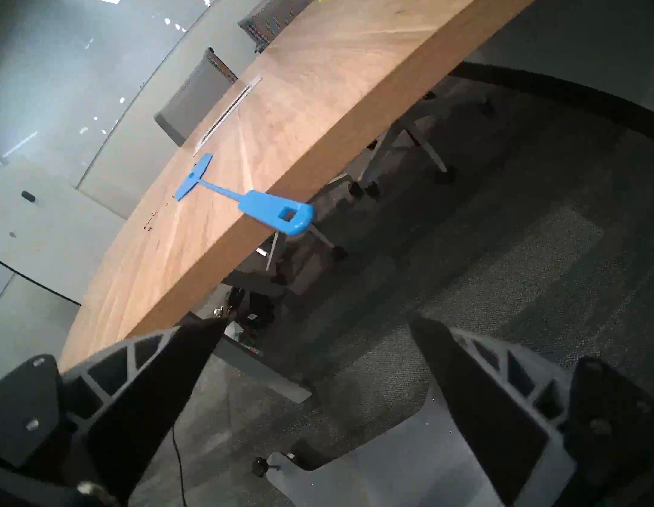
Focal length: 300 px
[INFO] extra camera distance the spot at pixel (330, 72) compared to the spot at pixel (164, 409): 0.22 m
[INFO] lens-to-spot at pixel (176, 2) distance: 2.05 m
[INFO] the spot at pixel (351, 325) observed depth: 1.08 m
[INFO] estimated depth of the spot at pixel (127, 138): 2.59 m
